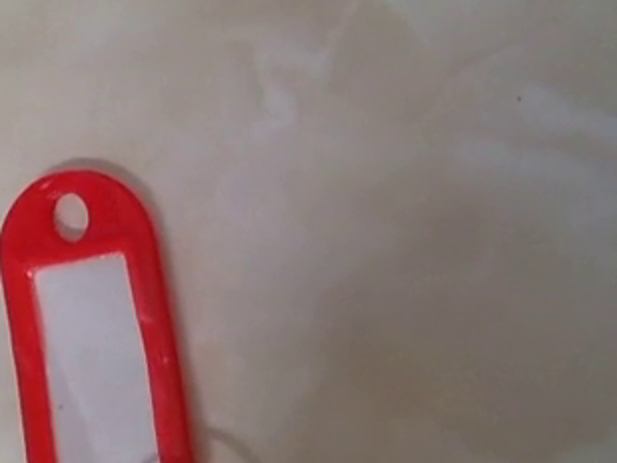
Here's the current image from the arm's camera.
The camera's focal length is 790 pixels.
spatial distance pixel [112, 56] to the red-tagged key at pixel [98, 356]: 4 cm
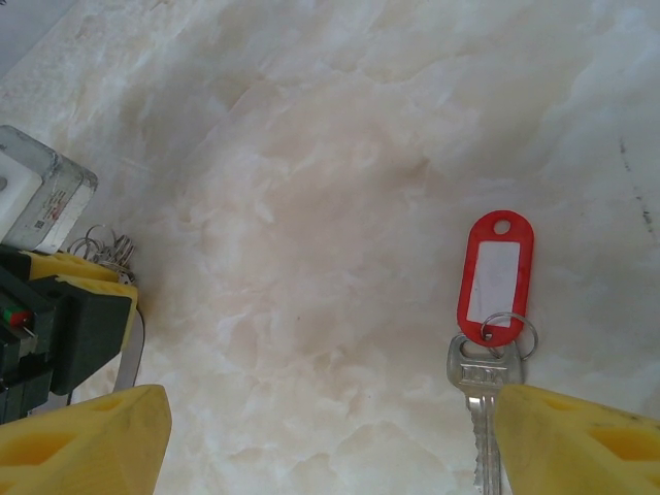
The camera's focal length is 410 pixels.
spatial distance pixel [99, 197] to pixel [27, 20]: 41 cm
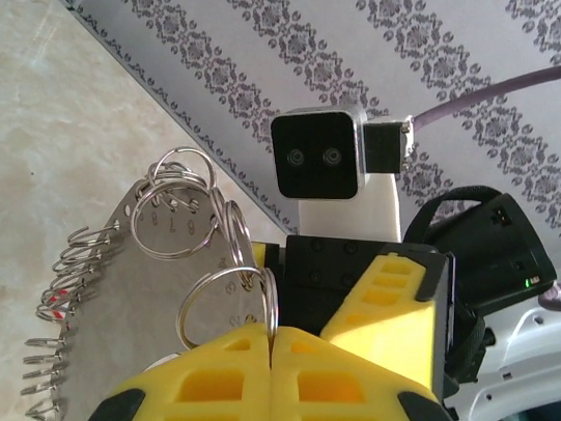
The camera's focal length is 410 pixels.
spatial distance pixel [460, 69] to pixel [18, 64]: 59 cm
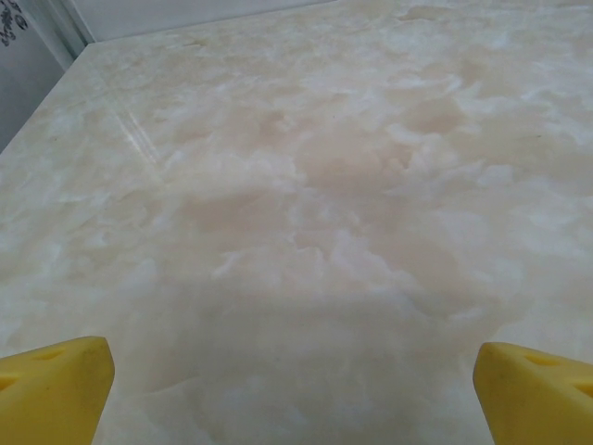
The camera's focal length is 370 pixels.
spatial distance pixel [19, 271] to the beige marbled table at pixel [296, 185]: 18 cm
